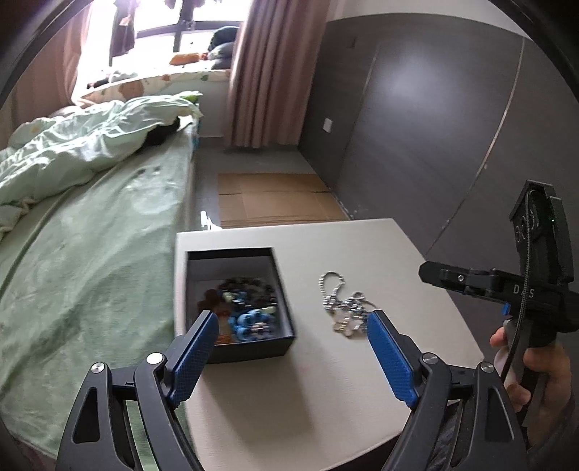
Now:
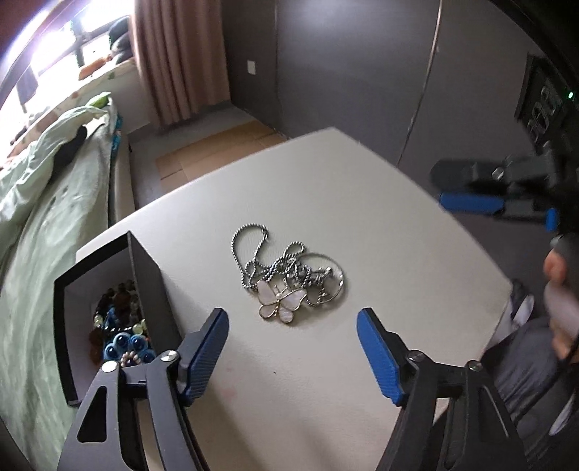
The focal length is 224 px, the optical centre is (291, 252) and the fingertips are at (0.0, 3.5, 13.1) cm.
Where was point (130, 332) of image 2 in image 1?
[261, 311]
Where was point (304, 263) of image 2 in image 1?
[362, 305]
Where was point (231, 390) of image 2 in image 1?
[305, 367]
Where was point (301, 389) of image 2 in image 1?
[349, 376]
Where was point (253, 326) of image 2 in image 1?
[326, 332]
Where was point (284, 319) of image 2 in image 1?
[346, 333]
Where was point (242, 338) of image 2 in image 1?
[318, 337]
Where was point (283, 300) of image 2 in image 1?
[348, 323]
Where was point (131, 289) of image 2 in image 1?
[252, 284]
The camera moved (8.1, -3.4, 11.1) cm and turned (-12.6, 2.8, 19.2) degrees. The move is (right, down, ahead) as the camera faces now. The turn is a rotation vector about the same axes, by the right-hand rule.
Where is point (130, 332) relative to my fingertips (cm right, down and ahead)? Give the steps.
In image 1: (261, 311)
Lens distortion: too large to triangulate
Estimated depth ≈ 11.6 cm
Right of the camera ≈ -11.0 cm
Down from the camera ≈ 5.5 cm
From the fingertips = (right, down, depth) − fingertips = (-11.0, 5.5, 11.6) − (0.0, 3.5, 13.1) = (-11.0, 2.0, -1.5) cm
Would closing now pinch that exact spot? no
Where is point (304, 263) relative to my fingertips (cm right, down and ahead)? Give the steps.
In image 1: (362, 305)
Lens distortion: too large to triangulate
Estimated depth ≈ 19.2 cm
Right of the camera = (x − centre x) × depth ÷ focal length = (304 − 291) × 19.2 ÷ 224 = 1.1 cm
Down from the camera = (y − centre y) × depth ÷ focal length = (263 − 252) × 19.2 ÷ 224 = 0.9 cm
From the fingertips = (right, down, depth) − fingertips = (1.1, 0.9, 19.2) − (0.0, 3.5, 13.1) = (1.1, -2.6, 6.1) cm
Would closing now pinch that exact spot? no
